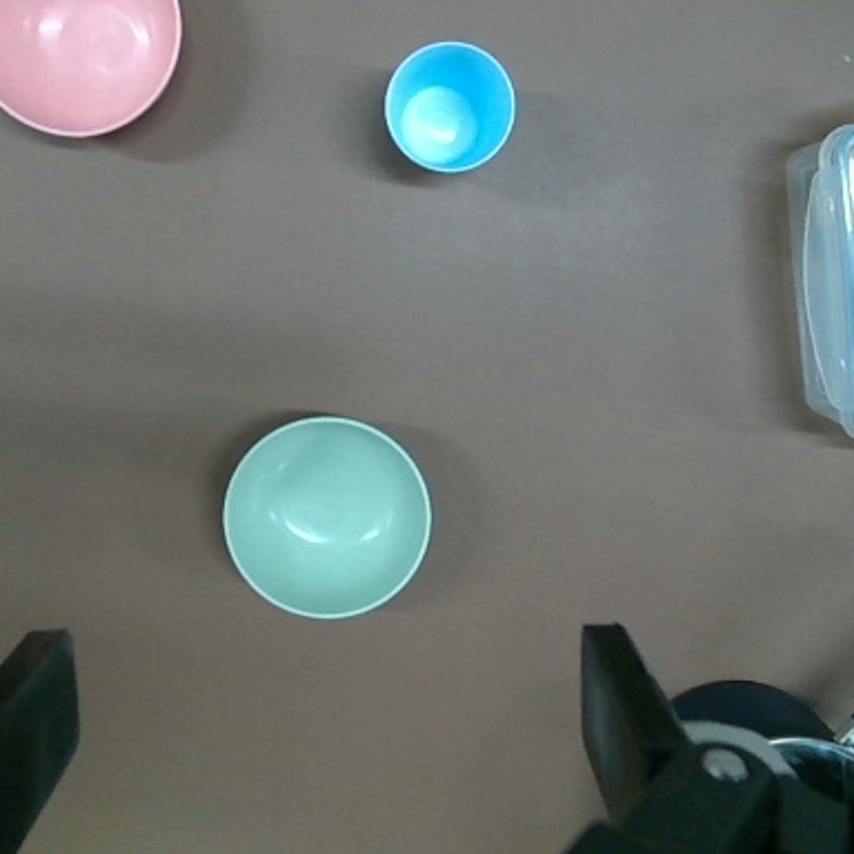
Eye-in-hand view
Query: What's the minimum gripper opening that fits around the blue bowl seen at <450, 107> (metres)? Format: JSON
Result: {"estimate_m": 0.083}
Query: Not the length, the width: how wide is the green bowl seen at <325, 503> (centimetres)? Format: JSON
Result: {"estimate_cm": 13.9}
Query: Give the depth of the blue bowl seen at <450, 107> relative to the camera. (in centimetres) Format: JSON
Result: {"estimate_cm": 58.3}
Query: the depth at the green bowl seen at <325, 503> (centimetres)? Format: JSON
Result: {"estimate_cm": 60.8}
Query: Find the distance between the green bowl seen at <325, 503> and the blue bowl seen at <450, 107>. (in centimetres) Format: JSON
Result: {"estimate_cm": 28.7}
